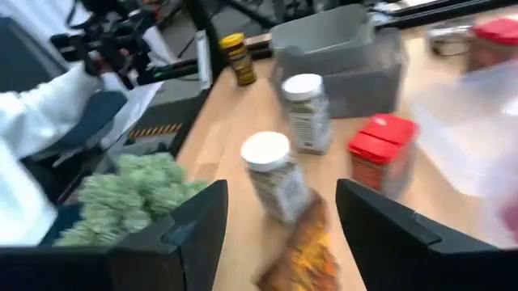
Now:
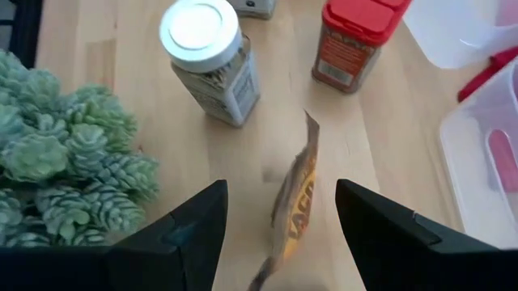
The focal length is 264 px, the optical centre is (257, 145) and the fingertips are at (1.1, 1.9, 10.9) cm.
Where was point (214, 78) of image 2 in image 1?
[269, 177]
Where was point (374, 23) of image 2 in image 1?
[380, 152]
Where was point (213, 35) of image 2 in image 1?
[272, 151]
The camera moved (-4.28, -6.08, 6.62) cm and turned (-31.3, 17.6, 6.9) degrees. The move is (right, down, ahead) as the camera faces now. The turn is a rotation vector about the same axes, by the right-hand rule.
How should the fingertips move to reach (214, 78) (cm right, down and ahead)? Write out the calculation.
In image 1: (269, 177)
Lens distortion: small
With the camera's turn undone = (269, 177) rotated by (31.3, -17.6, -6.9) degrees = (176, 26)
Disparity in y = 26 - 78 = -52 px
Pixels from centre = 26 - 145 = -119 px
Depth = (focal length * move down - pixels from centre * move ahead) / disparity = (264 * (-6.08) - (-119) * 6.62) / (-52) = (-1605.12 - (-787.78)) / (-52) = -817.34 / (-52) = 15.7 cm
Right of the camera = (x - centre x) * depth / focal length = (214 - 257) * 15.7 / 264 = -2.6 cm
Down from the camera = (y - centre y) * depth / focal length = (78 - 145) * 15.7 / 264 = -4.0 cm
Offset = (right, down, depth) - fingertips = (-2.6, -4.0, 15.7) - (1.1, 1.9, 10.9) = (-3.7, -5.9, 4.8) cm
If I closed now, would that point be between the fingertips? no
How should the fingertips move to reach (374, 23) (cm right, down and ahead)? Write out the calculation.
In image 1: (380, 152)
Lens distortion: small
With the camera's turn undone = (380, 152) rotated by (31.3, -17.6, -6.9) degrees = (292, -12)
Disparity in x = 292 - 374 = -82 px
Pixels from centre = 292 - 257 = 35 px
Depth = (focal length * move right - pixels from centre * move ahead) / disparity = (264 * (-4.28) - 35 * 6.62) / (-82) = (-1129.92 - 231.7) / (-82) = -1361.62 / (-82) = 16.6 cm
Right of the camera = (x - centre x) * depth / focal length = (374 - 257) * 16.6 / 264 = 7.4 cm
Down from the camera = (y - centre y) * depth / focal length = (23 - 145) * 16.6 / 264 = -7.7 cm
Offset = (right, down, depth) - fingertips = (7.4, -7.7, 16.6) - (1.1, 1.9, 10.9) = (6.3, -9.6, 5.7) cm
If I closed now, would that point be between the fingertips? no
